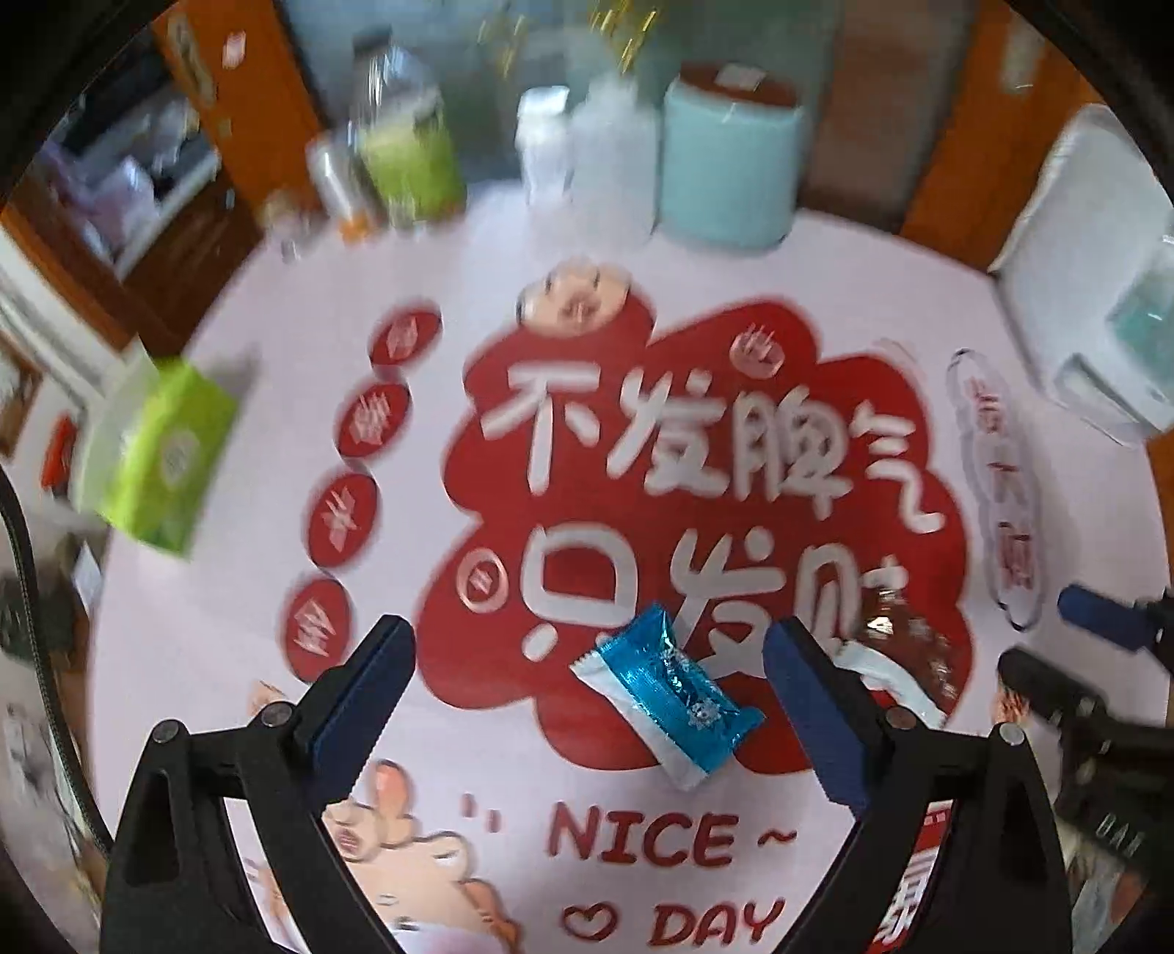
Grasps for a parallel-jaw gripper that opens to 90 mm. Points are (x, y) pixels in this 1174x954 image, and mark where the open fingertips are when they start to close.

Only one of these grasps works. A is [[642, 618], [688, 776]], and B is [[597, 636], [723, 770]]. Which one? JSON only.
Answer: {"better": "B", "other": "too_narrow"}

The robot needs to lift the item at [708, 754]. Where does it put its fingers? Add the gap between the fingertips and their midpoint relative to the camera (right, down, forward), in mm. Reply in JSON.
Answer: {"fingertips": [[616, 744], [717, 657]], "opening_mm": 63, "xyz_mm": [38, 94, 191]}

